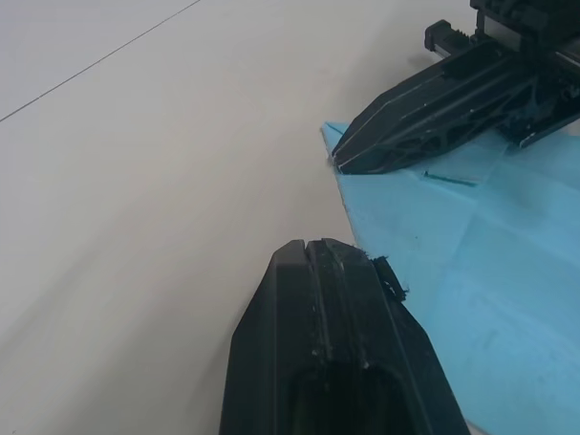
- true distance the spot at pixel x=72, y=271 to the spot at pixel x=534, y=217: 16.8 cm
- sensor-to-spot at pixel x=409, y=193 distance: 14.4 cm
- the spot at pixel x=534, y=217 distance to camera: 14.1 cm
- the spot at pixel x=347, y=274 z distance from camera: 7.0 cm
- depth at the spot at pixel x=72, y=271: 12.7 cm
